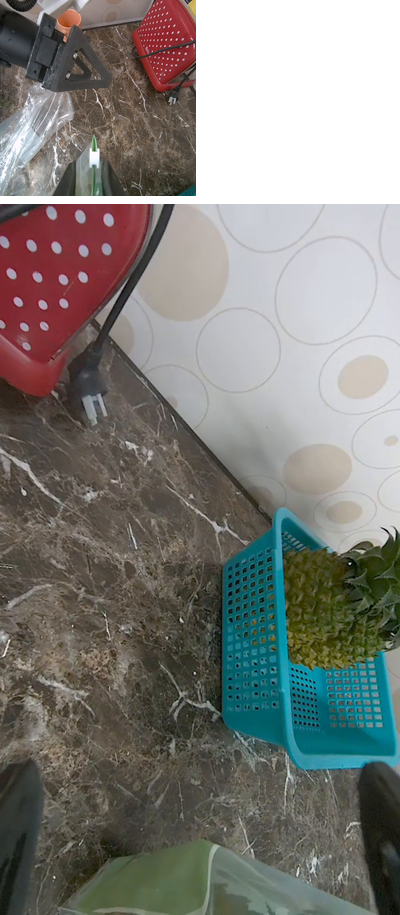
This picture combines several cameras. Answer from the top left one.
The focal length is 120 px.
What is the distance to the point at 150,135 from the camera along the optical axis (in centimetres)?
41.9

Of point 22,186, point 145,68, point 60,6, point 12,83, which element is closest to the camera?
point 60,6

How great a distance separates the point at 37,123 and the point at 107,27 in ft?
1.630

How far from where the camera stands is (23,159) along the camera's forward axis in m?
0.308

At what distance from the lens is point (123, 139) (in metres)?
0.402

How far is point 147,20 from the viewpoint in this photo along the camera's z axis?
1.520ft

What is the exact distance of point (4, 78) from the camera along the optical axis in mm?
419

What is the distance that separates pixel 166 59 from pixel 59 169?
46.3 cm

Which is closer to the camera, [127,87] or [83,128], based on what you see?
[83,128]

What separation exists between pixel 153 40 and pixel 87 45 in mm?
392

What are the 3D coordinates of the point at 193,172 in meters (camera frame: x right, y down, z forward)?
(0.297, 0.218, 0.397)

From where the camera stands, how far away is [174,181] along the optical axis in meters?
0.380

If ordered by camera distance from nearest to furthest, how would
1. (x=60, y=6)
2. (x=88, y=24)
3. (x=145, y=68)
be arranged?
1. (x=60, y=6)
2. (x=145, y=68)
3. (x=88, y=24)

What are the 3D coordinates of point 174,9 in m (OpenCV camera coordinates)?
(0.218, -0.236, 0.368)

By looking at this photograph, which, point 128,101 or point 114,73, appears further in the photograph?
point 114,73

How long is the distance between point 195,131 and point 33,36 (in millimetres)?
547

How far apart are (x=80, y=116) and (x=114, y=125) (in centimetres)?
12.0

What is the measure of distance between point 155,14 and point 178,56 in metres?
0.161

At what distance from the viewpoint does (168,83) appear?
45.3 cm

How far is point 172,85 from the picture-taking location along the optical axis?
45.5 centimetres

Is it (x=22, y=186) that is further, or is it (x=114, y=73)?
(x=114, y=73)

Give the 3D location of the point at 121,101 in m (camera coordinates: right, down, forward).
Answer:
(0.086, 0.012, 0.449)

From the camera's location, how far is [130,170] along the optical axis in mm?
372
